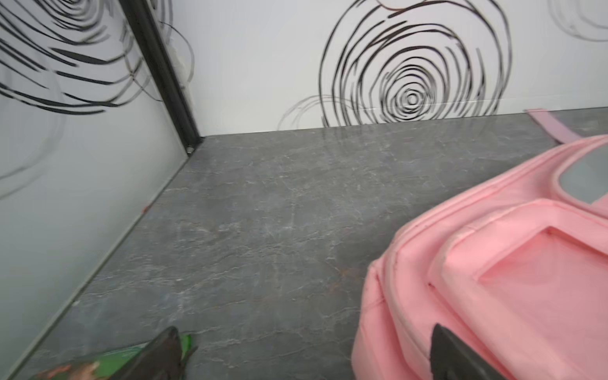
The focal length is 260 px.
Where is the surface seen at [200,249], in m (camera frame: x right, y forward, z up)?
(-0.112, 0.287, -0.061)

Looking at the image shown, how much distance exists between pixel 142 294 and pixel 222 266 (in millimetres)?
77

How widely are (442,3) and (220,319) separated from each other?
49.2cm

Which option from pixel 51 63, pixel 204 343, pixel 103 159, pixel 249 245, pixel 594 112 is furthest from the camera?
pixel 594 112

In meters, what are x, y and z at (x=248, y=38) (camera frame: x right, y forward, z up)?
(-0.097, 0.456, 0.246)

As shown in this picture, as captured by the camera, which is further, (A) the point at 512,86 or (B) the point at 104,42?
(A) the point at 512,86

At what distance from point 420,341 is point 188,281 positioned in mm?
213

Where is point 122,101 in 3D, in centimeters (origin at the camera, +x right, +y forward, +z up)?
(-27.7, 40.2, 12.6)

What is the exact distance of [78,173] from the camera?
1.094 feet

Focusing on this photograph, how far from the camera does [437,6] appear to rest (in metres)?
0.395

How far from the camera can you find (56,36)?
1.040ft

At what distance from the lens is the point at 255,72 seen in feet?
1.588

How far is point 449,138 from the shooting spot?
38.6 centimetres

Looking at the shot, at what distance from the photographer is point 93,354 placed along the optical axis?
0.699 feet

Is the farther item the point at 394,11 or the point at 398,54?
the point at 398,54

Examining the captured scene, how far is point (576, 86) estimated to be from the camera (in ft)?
1.382

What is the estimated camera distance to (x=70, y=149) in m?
0.325

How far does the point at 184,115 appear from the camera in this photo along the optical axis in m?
0.509

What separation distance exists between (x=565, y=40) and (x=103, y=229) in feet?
2.365

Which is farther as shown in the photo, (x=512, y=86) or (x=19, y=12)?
(x=512, y=86)

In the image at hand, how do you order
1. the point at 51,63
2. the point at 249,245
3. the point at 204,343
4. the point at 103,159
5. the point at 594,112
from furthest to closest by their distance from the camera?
1. the point at 594,112
2. the point at 103,159
3. the point at 51,63
4. the point at 249,245
5. the point at 204,343

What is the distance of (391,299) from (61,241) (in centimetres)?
36.8

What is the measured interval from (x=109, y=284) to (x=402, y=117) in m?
0.491
